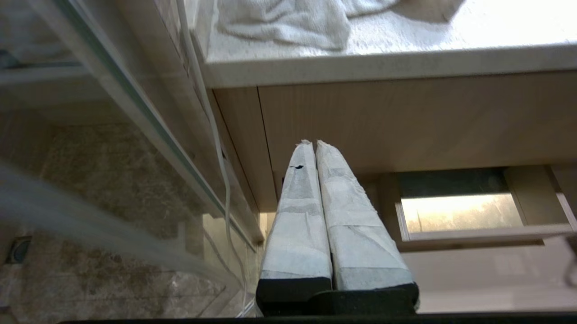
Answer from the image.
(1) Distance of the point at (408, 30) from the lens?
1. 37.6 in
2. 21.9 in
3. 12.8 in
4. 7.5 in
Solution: 3. 12.8 in
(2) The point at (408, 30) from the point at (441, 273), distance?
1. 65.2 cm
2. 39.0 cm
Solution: 1. 65.2 cm
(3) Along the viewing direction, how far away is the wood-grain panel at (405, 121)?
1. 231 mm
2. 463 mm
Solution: 2. 463 mm
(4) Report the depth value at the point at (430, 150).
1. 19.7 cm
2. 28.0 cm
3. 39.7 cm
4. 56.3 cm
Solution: 4. 56.3 cm
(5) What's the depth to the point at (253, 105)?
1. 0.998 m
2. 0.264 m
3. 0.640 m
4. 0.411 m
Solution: 4. 0.411 m
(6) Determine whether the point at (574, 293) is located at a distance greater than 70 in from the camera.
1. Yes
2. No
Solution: 2. No
